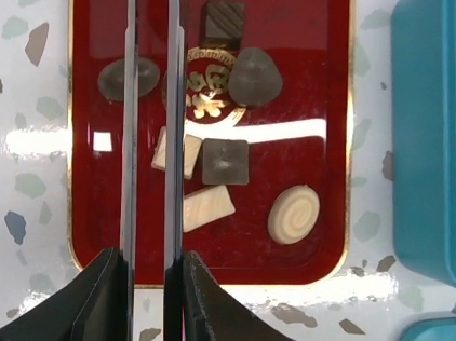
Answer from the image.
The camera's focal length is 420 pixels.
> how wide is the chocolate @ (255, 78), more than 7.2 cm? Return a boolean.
false
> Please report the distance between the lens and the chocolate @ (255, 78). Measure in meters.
about 0.246 m
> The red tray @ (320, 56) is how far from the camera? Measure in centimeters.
about 26.5 cm
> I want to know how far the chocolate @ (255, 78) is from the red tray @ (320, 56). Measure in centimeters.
about 5.2 cm
